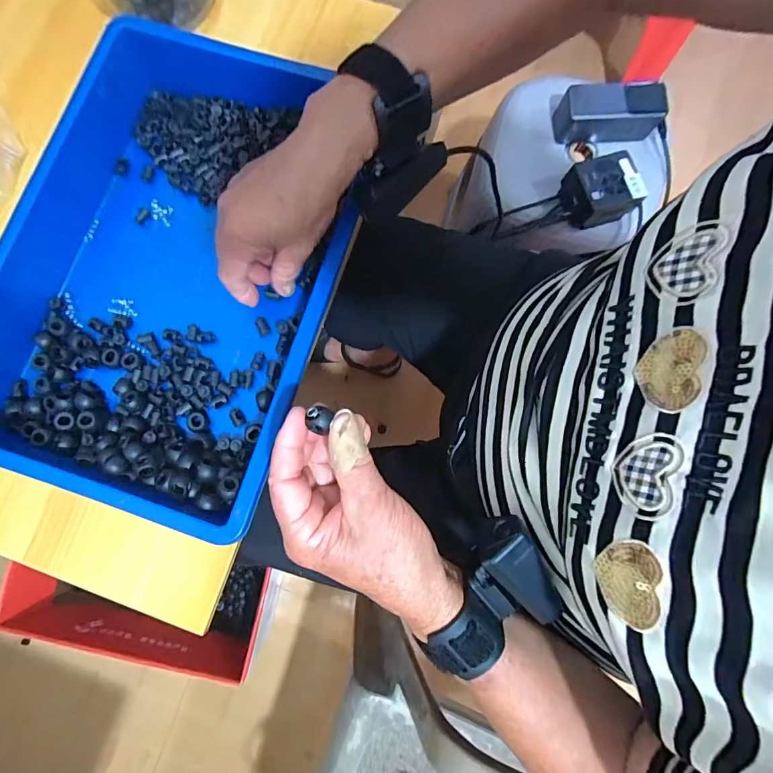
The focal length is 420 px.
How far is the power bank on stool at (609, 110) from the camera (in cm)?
59.5
